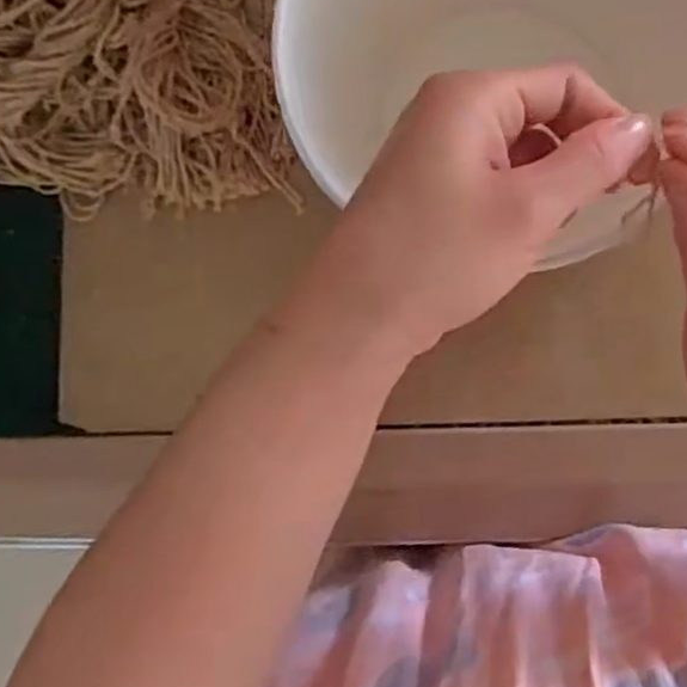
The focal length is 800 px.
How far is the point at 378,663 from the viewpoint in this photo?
0.342 metres

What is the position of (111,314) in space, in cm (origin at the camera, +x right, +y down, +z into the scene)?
(-10.9, -1.7, 43.8)

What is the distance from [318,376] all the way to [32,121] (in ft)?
0.856

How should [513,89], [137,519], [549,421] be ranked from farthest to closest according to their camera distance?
[549,421] > [137,519] > [513,89]

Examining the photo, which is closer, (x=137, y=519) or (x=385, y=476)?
(x=137, y=519)

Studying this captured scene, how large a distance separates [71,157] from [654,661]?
0.353 meters

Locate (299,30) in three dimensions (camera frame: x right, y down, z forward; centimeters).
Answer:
(-1.3, -11.4, 29.0)

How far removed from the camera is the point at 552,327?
402 millimetres

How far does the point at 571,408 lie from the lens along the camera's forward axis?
0.403 metres

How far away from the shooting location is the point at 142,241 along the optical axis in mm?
435

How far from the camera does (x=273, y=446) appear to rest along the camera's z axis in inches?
9.80

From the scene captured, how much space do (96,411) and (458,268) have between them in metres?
0.270

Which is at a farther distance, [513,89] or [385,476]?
[385,476]

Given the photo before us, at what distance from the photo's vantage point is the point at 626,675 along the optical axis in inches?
11.39

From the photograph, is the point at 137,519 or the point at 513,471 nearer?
the point at 137,519

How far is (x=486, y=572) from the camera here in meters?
0.377

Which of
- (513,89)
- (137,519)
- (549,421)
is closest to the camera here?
(513,89)

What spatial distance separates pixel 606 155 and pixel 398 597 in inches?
9.89

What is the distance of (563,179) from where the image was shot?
0.210 meters

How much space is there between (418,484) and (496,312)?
0.313 feet

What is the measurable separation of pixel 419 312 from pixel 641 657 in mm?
178

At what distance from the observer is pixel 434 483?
413 millimetres

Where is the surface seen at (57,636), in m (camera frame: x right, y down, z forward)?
(-0.089, 0.096, 0.305)
